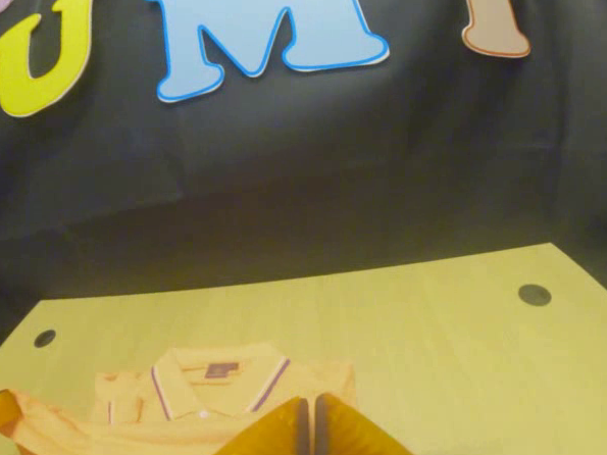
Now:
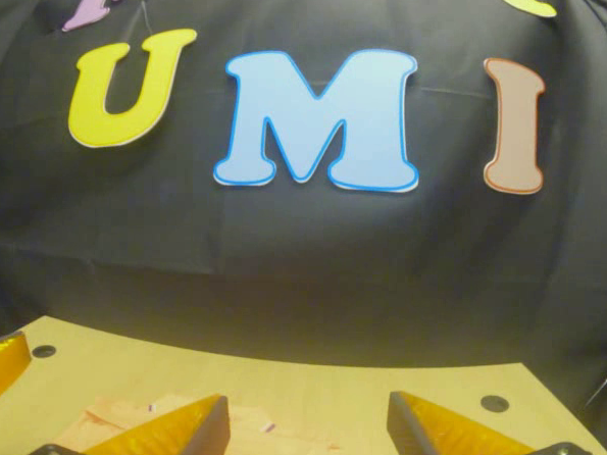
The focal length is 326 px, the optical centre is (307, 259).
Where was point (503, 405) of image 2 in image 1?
[544, 296]
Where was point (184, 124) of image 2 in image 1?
[114, 62]
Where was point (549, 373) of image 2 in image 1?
[583, 253]
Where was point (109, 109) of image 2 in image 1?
[35, 74]
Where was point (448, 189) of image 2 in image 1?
[425, 58]
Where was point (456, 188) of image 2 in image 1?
[434, 56]
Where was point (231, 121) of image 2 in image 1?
[162, 42]
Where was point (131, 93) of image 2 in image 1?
[52, 52]
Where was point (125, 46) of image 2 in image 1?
[36, 16]
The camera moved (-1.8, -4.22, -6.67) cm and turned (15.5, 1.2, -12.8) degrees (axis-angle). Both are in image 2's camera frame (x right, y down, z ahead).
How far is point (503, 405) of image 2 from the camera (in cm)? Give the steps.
In image 1: (544, 296)
Lens distortion: too large to triangulate
Estimated depth ≈ 41.3 cm
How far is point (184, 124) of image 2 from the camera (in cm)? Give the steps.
In image 1: (114, 62)
Lens distortion: too large to triangulate
Estimated depth ≈ 50.5 cm
